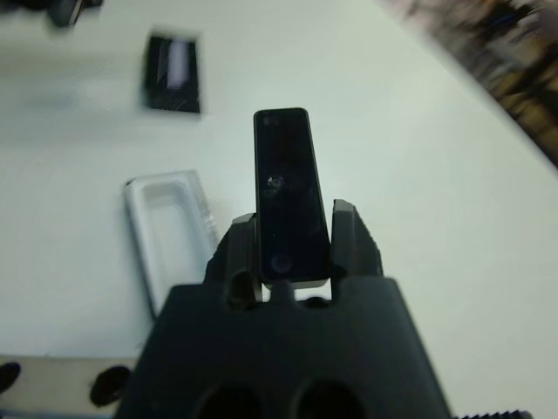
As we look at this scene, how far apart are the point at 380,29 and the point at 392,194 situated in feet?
1.50

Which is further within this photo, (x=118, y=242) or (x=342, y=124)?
(x=342, y=124)

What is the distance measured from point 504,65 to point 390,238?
2.75m

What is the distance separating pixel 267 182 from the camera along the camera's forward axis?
0.11 m

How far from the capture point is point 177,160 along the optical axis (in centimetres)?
24.1

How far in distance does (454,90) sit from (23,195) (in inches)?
24.18

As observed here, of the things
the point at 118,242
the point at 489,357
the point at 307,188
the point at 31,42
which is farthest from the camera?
the point at 31,42

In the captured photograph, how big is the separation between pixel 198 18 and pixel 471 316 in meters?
0.52

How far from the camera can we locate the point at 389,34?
0.53 metres

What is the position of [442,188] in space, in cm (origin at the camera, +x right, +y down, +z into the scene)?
(18.7, -4.2, 31.3)

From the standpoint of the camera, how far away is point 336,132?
0.32m

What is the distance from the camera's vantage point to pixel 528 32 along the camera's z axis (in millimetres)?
1930

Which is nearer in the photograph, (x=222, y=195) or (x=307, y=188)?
(x=307, y=188)

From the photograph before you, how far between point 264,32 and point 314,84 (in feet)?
0.45

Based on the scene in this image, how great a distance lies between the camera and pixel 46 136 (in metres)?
0.22

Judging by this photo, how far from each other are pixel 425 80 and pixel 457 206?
0.932ft

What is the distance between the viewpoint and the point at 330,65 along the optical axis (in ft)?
1.33

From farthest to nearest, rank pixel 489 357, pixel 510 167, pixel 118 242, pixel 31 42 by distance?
pixel 510 167, pixel 31 42, pixel 489 357, pixel 118 242

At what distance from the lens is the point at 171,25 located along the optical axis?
36.0cm

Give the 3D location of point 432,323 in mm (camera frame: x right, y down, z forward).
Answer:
(122, 84, 219)

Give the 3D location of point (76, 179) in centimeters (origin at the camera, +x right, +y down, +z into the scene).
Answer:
(-17.1, -3.6, 20.7)

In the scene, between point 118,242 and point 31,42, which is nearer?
point 118,242

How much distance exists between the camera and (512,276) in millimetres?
270
